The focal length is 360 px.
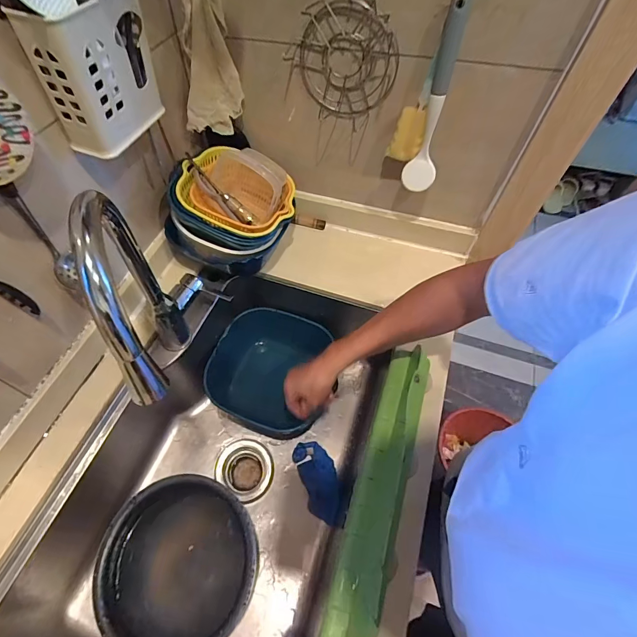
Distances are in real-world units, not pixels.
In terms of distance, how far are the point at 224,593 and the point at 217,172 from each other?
735 mm

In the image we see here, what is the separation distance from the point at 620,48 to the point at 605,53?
0.042 feet

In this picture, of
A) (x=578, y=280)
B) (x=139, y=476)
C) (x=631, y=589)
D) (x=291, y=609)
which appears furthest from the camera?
(x=139, y=476)

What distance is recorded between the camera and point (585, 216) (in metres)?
0.320

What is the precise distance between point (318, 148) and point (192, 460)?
0.687 m

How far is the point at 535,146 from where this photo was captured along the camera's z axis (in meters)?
0.576

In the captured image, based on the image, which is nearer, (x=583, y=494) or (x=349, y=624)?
(x=583, y=494)

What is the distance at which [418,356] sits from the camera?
2.062 ft

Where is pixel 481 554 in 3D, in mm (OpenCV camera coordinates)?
(146, 216, 364)

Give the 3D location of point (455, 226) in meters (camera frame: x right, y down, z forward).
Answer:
(0.258, -0.179, 0.725)

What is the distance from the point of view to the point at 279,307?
2.648 ft

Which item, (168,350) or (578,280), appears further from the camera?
(168,350)

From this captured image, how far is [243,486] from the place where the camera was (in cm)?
74.8

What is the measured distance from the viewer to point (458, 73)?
1.685 feet

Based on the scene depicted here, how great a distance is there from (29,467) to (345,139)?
76.6cm

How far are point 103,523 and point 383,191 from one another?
33.20 inches

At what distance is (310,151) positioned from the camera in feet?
2.424

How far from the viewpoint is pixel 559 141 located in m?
0.559

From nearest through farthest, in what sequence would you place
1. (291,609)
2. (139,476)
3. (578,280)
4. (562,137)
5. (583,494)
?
(583,494), (578,280), (562,137), (291,609), (139,476)

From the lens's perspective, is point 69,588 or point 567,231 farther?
point 69,588

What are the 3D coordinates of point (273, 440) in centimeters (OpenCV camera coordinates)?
(-9.9, 25.1, 75.7)

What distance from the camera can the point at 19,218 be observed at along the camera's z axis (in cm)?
40.7

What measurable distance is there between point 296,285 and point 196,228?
226 mm
